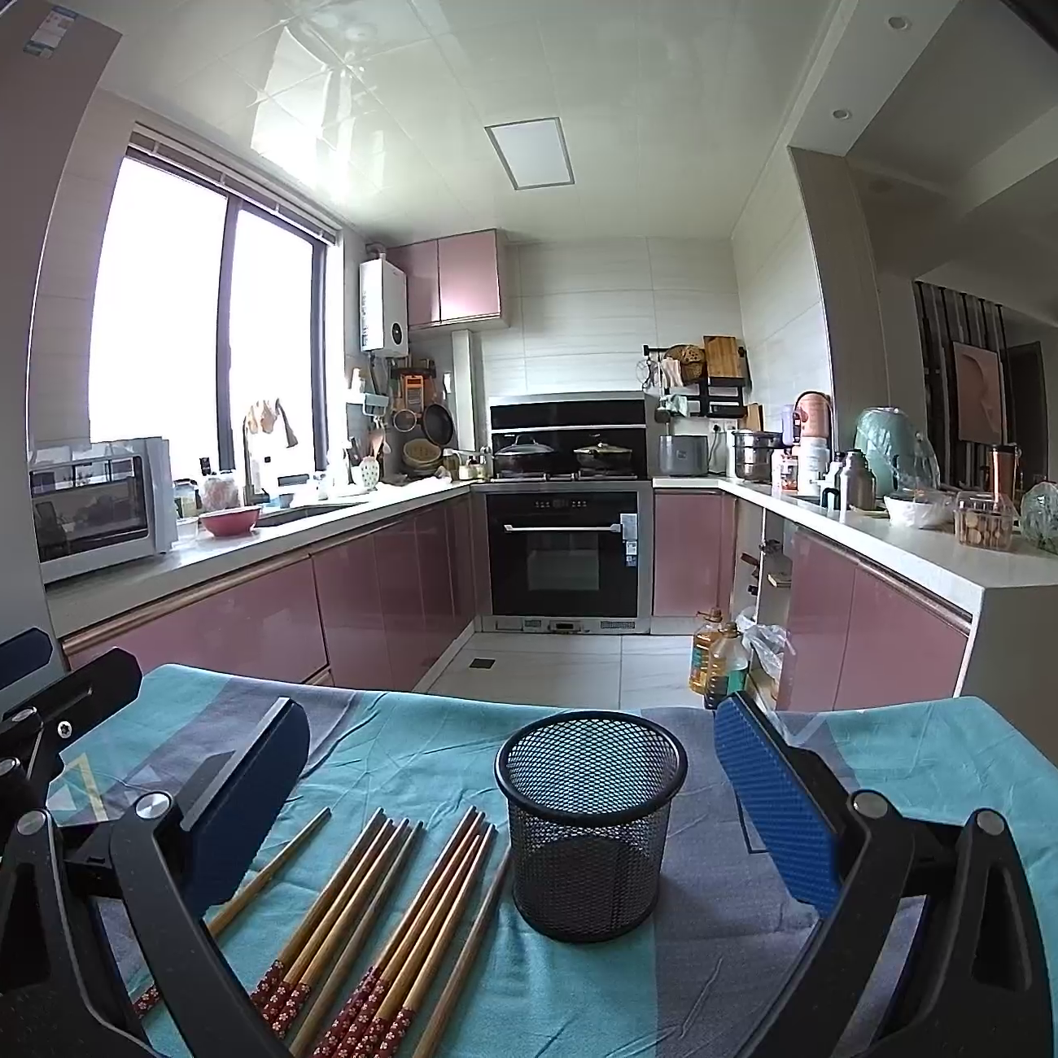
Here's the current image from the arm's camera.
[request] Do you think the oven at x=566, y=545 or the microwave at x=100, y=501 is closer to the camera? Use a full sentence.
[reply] In this photo, of the oven at x=566, y=545 and the microwave at x=100, y=501, the one closer to the camera is the microwave.
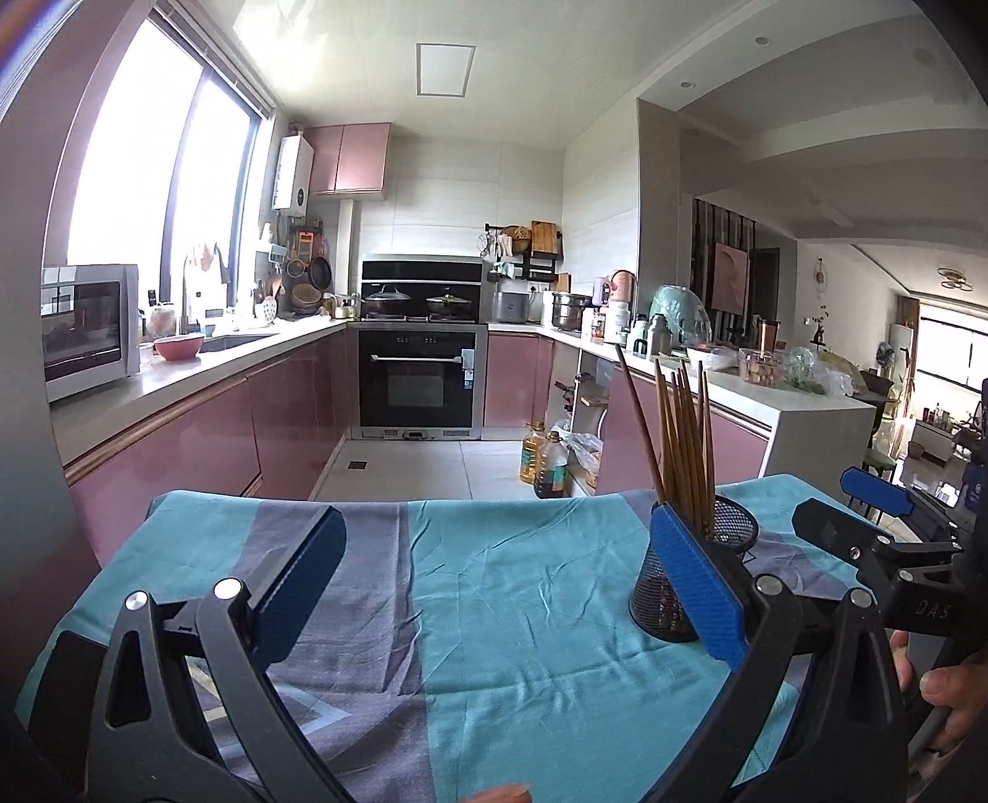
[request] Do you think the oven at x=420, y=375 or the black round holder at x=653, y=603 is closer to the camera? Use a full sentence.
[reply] In this photo, of the oven at x=420, y=375 and the black round holder at x=653, y=603, the one closer to the camera is the black round holder.
